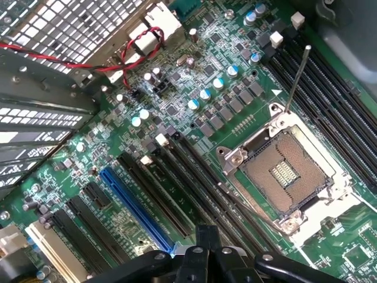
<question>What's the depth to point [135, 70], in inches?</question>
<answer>Roughly 7.8 inches.</answer>
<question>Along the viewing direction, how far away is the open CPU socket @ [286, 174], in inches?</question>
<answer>7.6 inches, roughly.</answer>
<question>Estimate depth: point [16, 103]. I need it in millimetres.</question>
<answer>Point [16, 103] sits about 122 millimetres away.</answer>
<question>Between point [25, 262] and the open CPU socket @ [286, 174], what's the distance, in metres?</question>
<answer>~0.251 metres</answer>
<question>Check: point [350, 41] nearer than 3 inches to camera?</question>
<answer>no</answer>
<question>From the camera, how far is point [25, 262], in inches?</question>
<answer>8.5 inches.</answer>
